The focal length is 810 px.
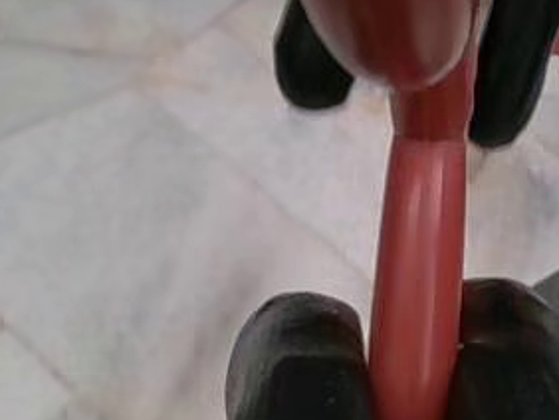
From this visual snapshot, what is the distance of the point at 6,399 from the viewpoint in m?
0.826

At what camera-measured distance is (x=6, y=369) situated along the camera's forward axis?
84.1 cm

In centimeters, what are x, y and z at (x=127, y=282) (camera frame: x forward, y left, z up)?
(90.1, 16.7, -8.1)

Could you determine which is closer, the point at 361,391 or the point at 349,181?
the point at 361,391

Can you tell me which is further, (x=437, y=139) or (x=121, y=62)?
(x=121, y=62)

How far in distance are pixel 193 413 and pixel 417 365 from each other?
789 millimetres

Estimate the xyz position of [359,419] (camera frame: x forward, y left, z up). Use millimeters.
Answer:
(65, -7, -17)

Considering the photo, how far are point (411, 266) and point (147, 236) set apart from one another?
864mm

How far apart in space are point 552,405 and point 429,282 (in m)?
0.020

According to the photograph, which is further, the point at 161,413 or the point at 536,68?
the point at 161,413

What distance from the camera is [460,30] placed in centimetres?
7.2

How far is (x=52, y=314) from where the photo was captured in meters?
0.875

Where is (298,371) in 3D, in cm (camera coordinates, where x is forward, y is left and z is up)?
(7.0, -0.2, -1.4)

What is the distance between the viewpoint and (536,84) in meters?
0.173

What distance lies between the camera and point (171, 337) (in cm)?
87.3

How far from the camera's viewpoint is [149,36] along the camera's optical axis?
3.519ft

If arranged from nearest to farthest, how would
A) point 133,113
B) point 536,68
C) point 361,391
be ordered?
point 361,391 → point 536,68 → point 133,113

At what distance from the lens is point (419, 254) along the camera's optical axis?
83 mm

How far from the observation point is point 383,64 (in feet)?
0.234

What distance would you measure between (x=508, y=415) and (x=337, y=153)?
951mm

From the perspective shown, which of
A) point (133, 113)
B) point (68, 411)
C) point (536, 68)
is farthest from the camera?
point (133, 113)

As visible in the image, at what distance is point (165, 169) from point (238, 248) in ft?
0.445

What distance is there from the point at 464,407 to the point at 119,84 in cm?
99.9
